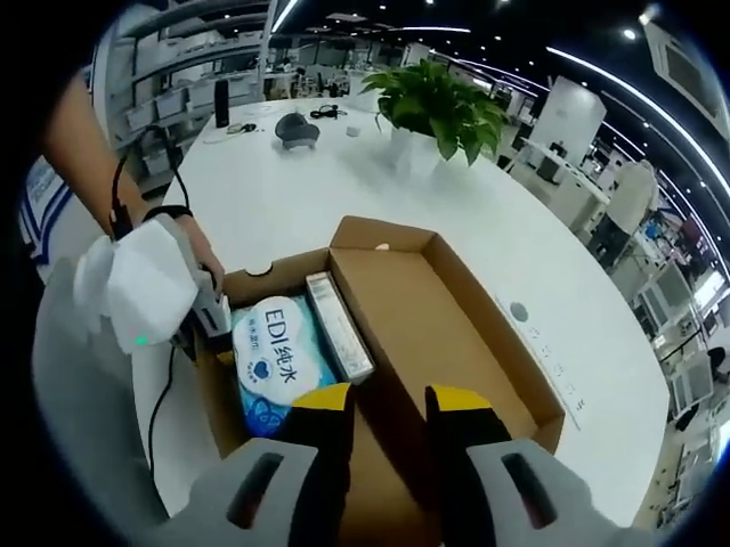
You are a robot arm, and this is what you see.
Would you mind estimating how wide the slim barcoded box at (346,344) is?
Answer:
Looks like 2.8 centimetres.
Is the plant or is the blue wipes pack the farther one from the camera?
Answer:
The plant is the farther one.
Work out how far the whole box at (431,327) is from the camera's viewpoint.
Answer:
Roughly 23.6 centimetres.
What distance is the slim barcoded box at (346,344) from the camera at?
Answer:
20.5 centimetres.
